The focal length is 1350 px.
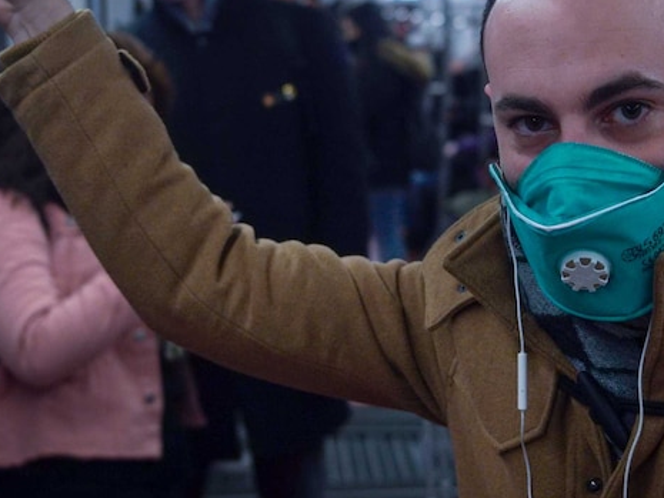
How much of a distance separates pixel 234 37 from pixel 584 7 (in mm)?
2063

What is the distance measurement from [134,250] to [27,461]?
4.11 feet

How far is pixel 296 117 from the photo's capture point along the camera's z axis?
337 centimetres

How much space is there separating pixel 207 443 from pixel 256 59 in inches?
38.9

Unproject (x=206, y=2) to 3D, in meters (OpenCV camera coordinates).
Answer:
(-0.31, -0.61, 3.33)

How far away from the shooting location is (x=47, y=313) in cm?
264

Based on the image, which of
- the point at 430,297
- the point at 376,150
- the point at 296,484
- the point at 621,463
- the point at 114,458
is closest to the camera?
the point at 621,463

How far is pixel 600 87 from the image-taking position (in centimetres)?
137

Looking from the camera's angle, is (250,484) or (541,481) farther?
(250,484)

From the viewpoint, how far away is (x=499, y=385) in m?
1.54

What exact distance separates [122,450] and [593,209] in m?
1.60

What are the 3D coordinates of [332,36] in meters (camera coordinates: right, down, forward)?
(0.00, -0.54, 3.44)

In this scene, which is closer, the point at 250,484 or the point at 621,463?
the point at 621,463

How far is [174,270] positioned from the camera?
5.26 ft

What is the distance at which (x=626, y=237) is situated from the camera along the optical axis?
1.34 metres

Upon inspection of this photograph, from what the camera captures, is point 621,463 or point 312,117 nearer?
point 621,463

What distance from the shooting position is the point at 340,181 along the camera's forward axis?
3367mm

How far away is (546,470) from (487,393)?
12 centimetres

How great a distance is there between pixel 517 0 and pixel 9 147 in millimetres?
1643

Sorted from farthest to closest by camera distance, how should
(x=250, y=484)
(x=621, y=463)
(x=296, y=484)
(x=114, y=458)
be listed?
(x=250, y=484) > (x=296, y=484) > (x=114, y=458) > (x=621, y=463)

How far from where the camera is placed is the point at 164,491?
290cm

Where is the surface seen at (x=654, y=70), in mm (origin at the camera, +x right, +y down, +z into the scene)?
(334, -185, 1374)

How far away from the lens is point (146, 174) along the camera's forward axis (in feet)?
5.20
